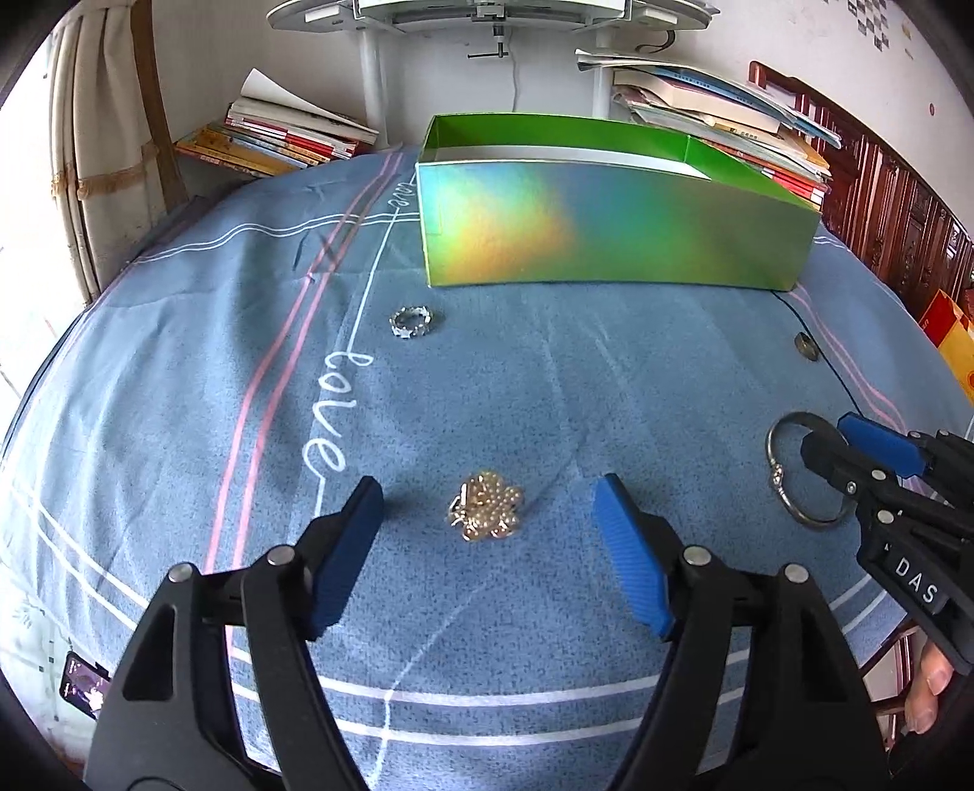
**Question:** How do I get the gold beaded brooch near x=486, y=506 to the location of the open green holographic box near x=609, y=237? Answer in camera directions: left/right, up/down, forward/back. Answer in mm.
**Answer:** 67 millimeters to the right; 120 millimeters up; 69 millimeters forward

**Question:** If the gripper fingers can only open to 50 millimeters, is the gold beaded brooch narrow enough to fit between them? Return a boolean.
**Answer:** true

